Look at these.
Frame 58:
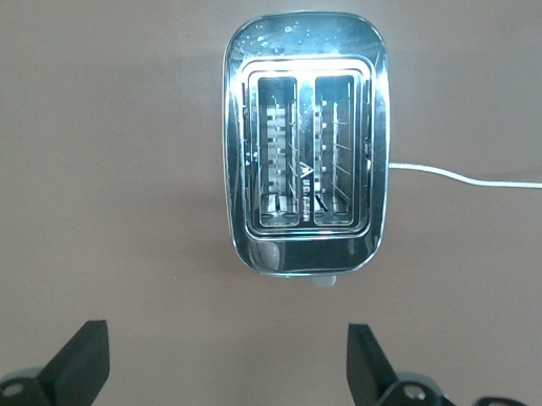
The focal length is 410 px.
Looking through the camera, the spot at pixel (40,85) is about 53.5 cm away.
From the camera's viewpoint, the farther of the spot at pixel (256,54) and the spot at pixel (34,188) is the spot at pixel (34,188).
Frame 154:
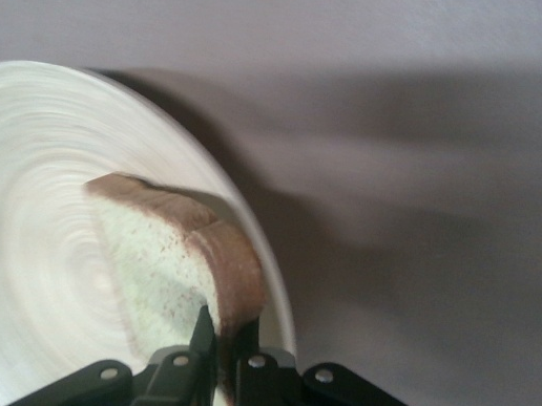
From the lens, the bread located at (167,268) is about 17.4 cm away.
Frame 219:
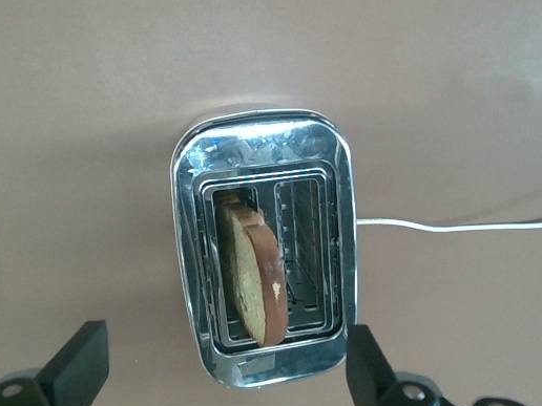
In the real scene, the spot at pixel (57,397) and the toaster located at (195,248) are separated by 22.8 cm, point to point.
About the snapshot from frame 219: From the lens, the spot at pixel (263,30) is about 47.4 cm away.
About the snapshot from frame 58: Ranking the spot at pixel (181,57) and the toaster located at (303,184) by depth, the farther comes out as the spot at pixel (181,57).
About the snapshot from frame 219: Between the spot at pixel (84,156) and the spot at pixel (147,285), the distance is 18.2 cm.
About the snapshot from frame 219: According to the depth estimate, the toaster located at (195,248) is 34.1 cm from the camera.
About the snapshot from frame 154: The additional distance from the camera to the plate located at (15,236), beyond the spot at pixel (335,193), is 8.3 cm.
